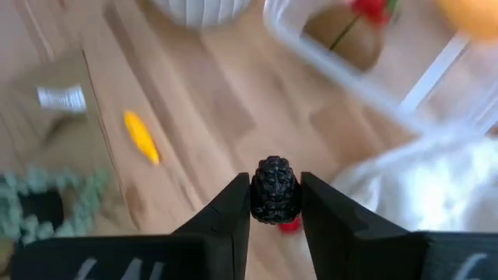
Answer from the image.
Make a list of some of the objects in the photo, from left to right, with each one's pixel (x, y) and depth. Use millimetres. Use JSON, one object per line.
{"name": "brown paper bag", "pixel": [50, 119], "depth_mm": 273}
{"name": "yellow plastic object", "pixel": [137, 129], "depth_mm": 263}
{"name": "red object", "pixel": [295, 225], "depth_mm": 222}
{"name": "white plastic tray", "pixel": [427, 76], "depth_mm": 220}
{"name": "white cloth", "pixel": [448, 182], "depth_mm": 183}

